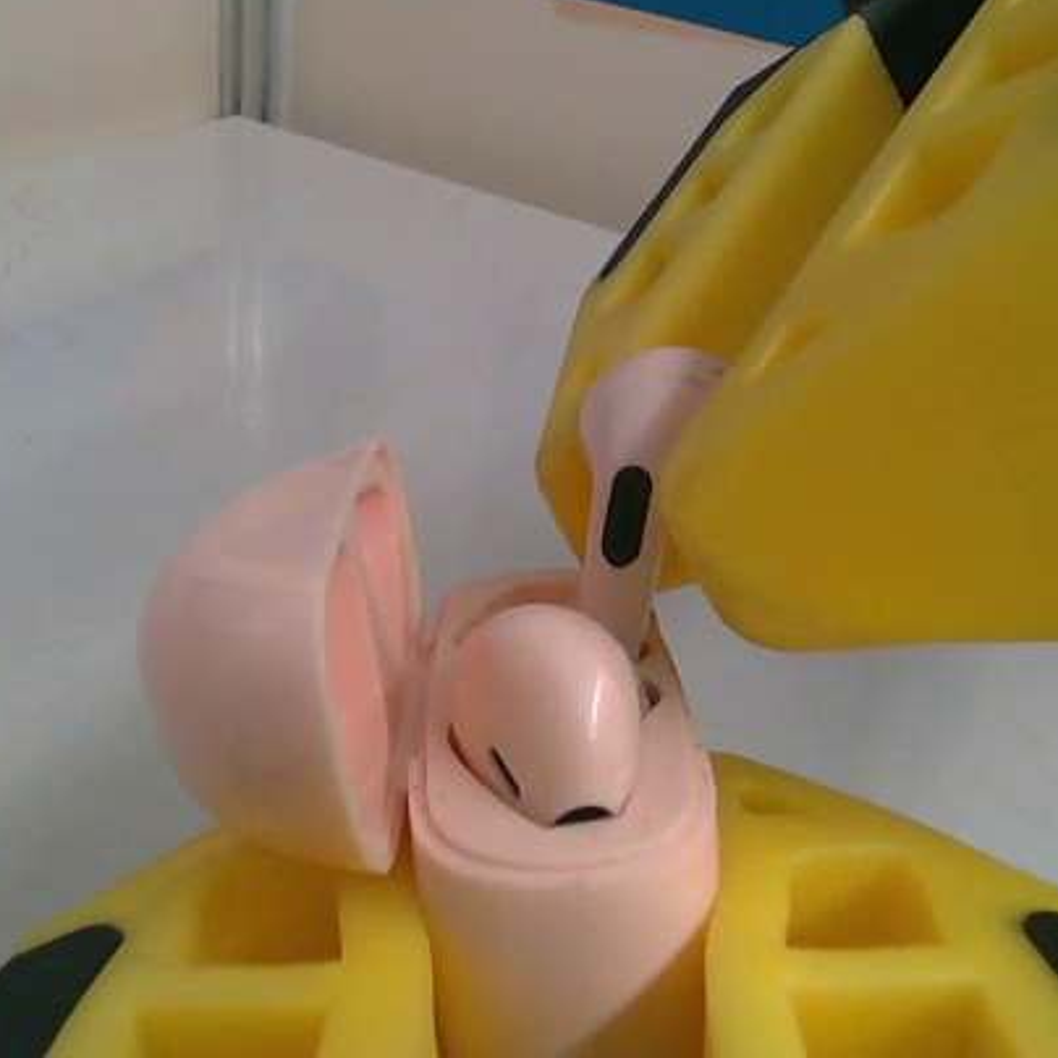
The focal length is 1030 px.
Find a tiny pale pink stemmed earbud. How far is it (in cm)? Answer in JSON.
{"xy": [546, 703], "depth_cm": 6.5}
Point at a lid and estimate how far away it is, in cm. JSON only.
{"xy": [284, 614], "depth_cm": 6.2}
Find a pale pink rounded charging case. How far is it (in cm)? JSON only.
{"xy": [297, 676], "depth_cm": 6.0}
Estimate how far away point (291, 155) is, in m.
0.692
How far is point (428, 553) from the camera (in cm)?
34.4
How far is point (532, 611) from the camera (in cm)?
7.0
